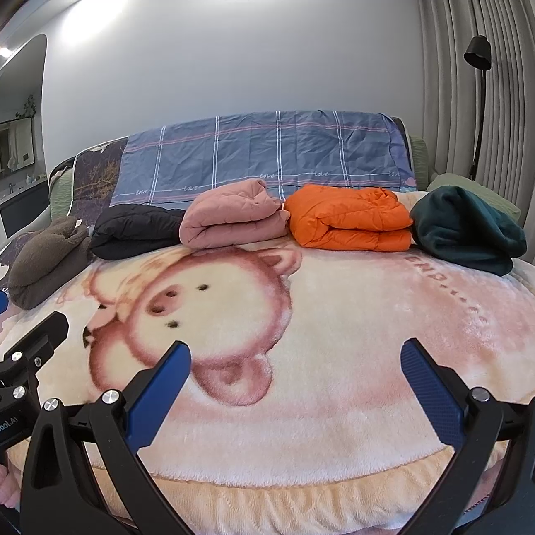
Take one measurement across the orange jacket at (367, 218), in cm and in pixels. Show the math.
True size ≈ 24.7 cm
Opposite edges: (289, 215), (412, 221)
Size in pixels = sqrt((412 - 289)^2 + (221 - 215)^2) = 123 px
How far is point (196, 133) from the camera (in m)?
1.09
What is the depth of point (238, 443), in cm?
19.4
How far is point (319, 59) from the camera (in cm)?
109.1
